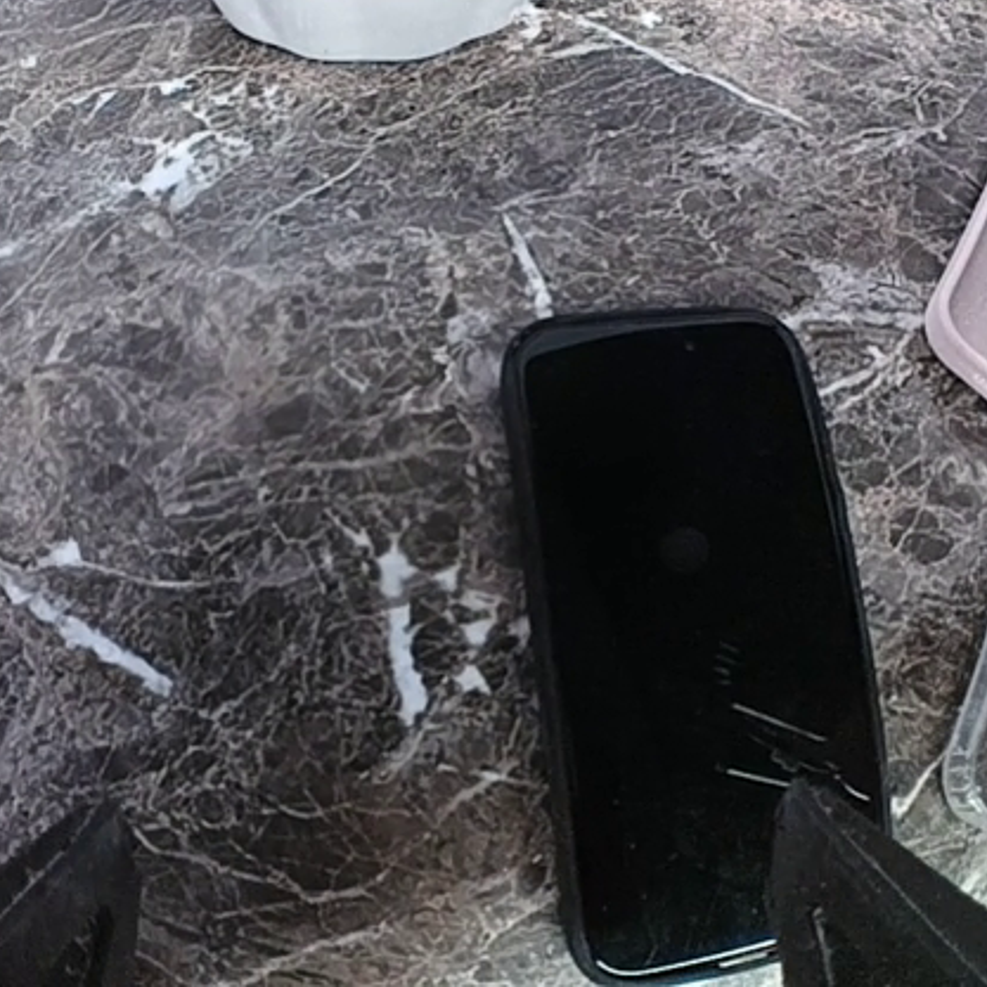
**Question:** If I rotate the picture 270 degrees clockwise, is the gripper above or below the black phone?
**Answer:** Below.

**Question:** To put the black phone at the image centre by turning the camera, should the camera turn right or left?
**Answer:** Right.

